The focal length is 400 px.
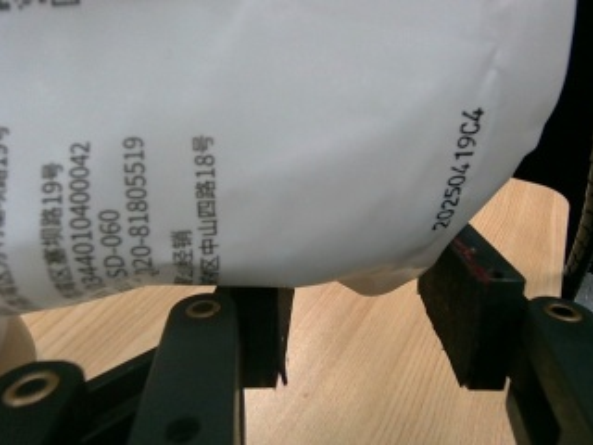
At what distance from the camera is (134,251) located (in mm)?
65

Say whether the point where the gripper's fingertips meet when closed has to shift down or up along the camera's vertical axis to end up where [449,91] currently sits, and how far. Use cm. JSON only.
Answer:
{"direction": "up", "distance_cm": 2.7}

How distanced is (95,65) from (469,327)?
3.02 inches

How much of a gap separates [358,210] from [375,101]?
0.017 m

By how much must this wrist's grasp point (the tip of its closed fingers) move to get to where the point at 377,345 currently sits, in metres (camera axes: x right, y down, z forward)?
(0.022, 0.053, 0.080)

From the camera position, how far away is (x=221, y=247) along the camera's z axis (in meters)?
0.067

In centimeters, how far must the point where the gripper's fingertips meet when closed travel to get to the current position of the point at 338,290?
11.4

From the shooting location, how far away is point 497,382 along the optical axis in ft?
0.249

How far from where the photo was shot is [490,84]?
6.1 centimetres

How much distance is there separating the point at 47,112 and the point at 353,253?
0.170ft

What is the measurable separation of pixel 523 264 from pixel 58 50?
25.9cm

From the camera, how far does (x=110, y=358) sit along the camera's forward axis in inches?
7.25

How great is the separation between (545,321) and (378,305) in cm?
15.2

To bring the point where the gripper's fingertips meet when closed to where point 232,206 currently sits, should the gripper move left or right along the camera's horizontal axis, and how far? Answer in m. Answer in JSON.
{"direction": "left", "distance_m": 0.027}

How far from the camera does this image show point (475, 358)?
0.074 metres

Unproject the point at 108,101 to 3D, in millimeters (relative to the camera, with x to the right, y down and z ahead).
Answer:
(-27, -18, 59)

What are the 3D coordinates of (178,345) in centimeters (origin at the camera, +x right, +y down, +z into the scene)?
(-1.8, 1.9, 6.2)

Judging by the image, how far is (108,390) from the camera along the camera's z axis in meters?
0.065

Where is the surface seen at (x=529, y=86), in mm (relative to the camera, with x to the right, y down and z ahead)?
(38, -22, 63)

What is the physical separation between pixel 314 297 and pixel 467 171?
0.522 feet

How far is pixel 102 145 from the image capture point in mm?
60

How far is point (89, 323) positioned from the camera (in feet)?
0.657
